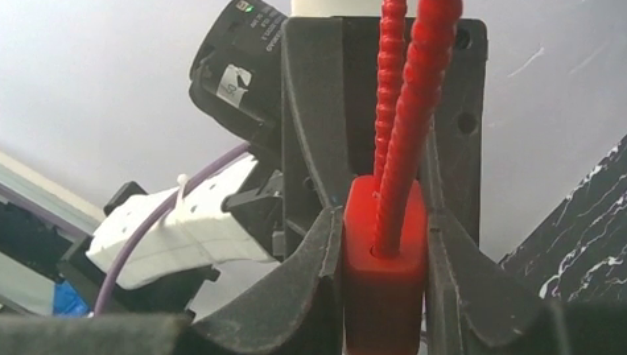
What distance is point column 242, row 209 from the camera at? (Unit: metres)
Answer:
Estimated at 0.362 metres.
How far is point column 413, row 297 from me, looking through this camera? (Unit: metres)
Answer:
Approximately 0.118 metres.
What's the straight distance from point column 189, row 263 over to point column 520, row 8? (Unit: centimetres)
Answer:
Around 49.8 centimetres.
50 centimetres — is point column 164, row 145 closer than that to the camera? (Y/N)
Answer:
N
